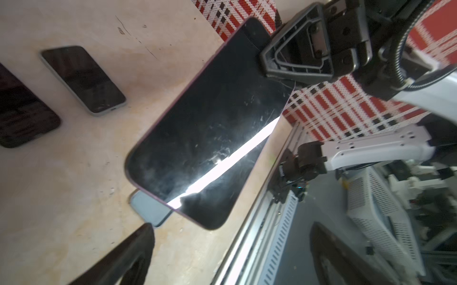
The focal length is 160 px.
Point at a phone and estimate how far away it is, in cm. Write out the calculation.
Pixel: (73, 65)
Edge pixels: (69, 90), (98, 64)
Size in pixels = √((98 − 69)² + (90 − 64)²) = 39 px
Physical size ≈ 7.6 cm
Depth = focal length × physical size / size in pixels = 160 × 7.6 / 39 = 31.2 cm
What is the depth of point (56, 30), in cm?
33.9
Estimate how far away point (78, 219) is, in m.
0.247
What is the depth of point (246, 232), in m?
0.390
